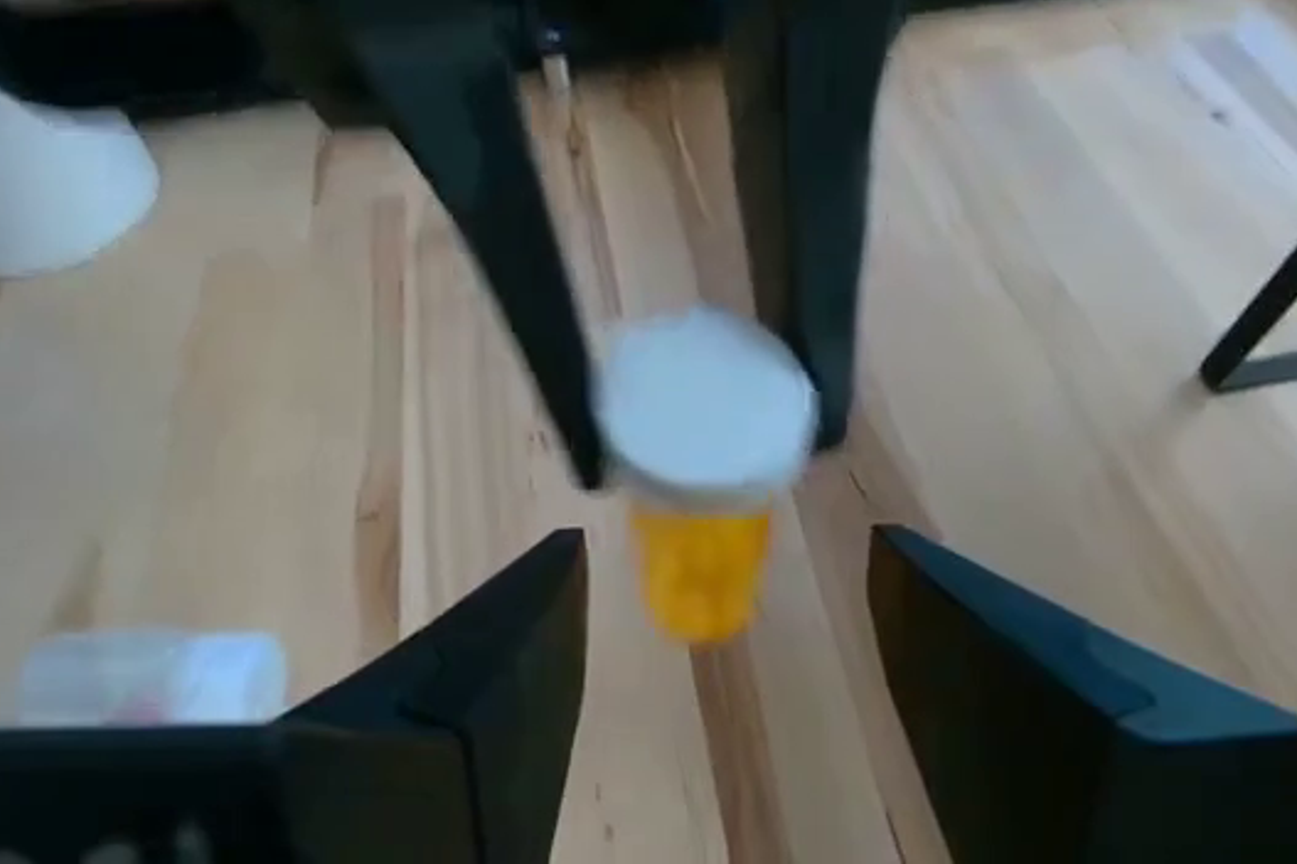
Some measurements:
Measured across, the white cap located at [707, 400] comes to 26 millimeters.
